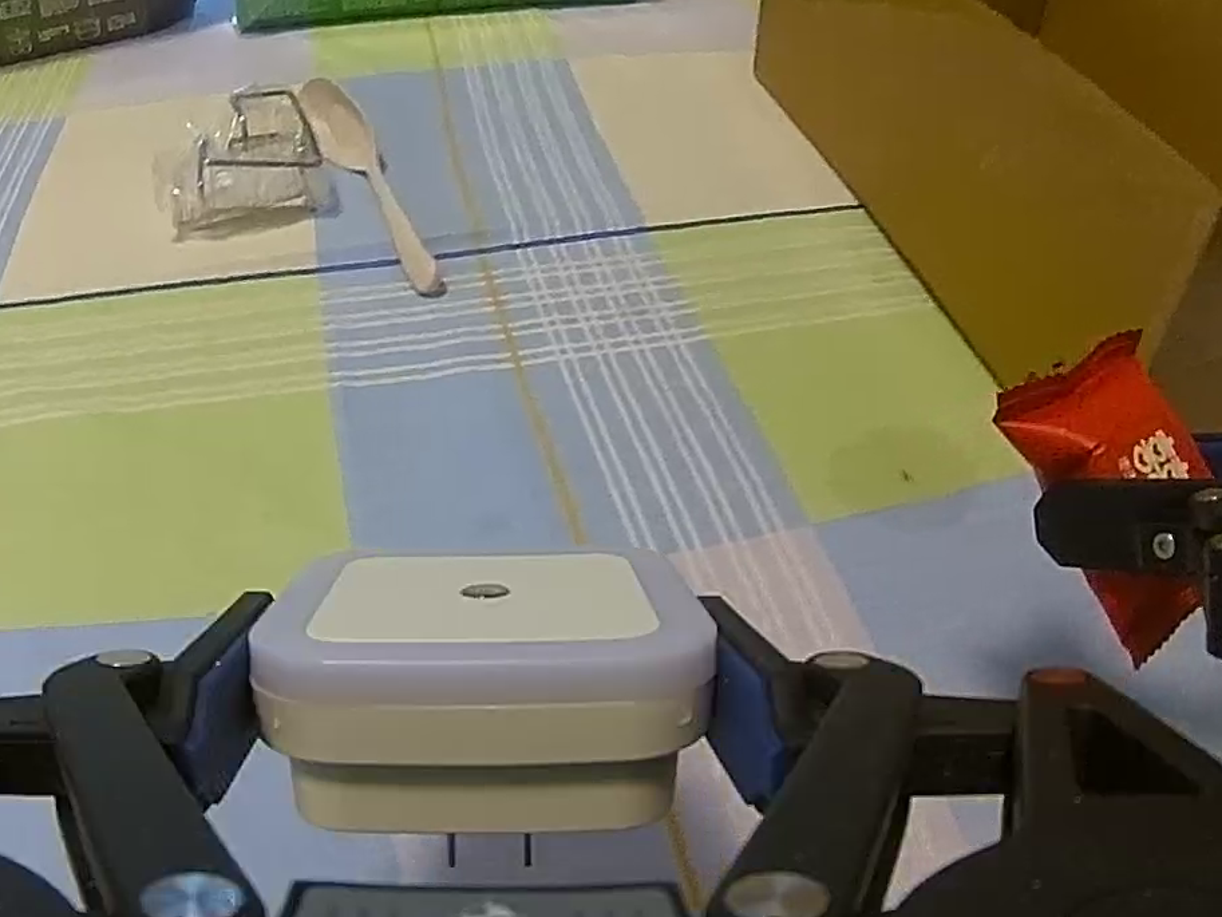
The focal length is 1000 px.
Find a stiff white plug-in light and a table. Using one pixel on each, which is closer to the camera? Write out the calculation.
Stiff white plug-in light: pixel (481, 684), depth ≈ 11.4 cm
Table: pixel (106, 457), depth ≈ 33.2 cm
Depths: 11.4 < 33.2
Answer: stiff white plug-in light
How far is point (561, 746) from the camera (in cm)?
11.5
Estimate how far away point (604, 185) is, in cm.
45.9
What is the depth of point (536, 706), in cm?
11.4
